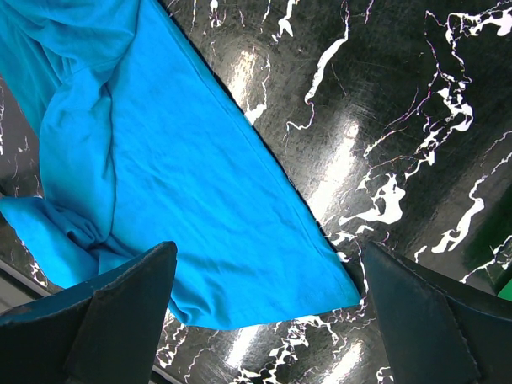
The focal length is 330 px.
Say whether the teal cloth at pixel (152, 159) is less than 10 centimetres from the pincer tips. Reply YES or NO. NO.
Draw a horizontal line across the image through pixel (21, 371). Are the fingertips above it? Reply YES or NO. YES.
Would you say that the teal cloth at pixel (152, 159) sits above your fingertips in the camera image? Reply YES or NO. YES.
